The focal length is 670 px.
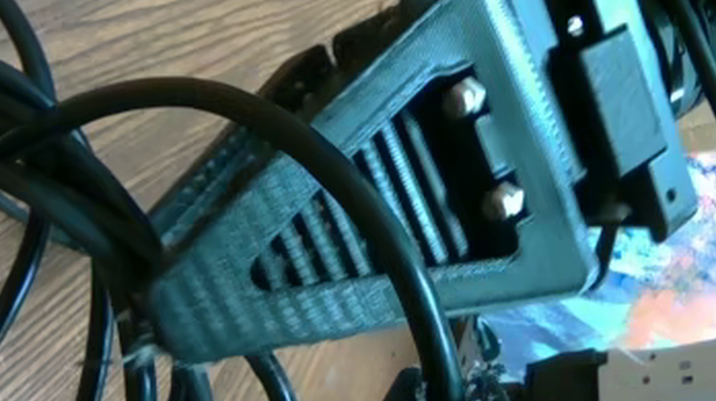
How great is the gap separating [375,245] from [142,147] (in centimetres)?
25.8

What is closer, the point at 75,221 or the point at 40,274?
the point at 75,221

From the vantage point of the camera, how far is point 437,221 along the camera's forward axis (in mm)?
124

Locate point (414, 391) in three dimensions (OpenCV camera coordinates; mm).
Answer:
(7, 24, 86)

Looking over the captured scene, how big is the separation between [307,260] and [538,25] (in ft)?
0.197

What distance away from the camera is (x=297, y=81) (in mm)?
160

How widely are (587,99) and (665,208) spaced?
0.092 ft

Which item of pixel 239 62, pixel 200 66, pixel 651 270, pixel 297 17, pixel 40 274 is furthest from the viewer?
pixel 651 270

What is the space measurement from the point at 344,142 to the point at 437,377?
0.148 ft

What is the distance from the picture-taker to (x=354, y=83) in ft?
0.372

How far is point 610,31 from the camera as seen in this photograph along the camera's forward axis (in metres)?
0.121

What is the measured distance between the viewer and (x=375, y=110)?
4.51 inches

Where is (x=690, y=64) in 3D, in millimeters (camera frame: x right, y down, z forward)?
(90, -37, 169)

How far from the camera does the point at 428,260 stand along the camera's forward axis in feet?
0.407

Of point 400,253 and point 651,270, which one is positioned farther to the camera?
point 651,270

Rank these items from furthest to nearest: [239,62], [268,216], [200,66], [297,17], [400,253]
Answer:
[297,17] > [239,62] > [200,66] > [268,216] > [400,253]

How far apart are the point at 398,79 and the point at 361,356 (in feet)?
1.324

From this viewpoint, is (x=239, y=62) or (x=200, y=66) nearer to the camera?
(x=200, y=66)

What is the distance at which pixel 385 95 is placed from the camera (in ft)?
0.375

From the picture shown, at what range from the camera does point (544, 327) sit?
1199 mm

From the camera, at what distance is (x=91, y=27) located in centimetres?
30.7

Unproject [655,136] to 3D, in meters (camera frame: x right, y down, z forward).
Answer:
(0.059, -0.013, 0.126)

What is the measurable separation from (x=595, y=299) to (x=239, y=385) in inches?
35.24
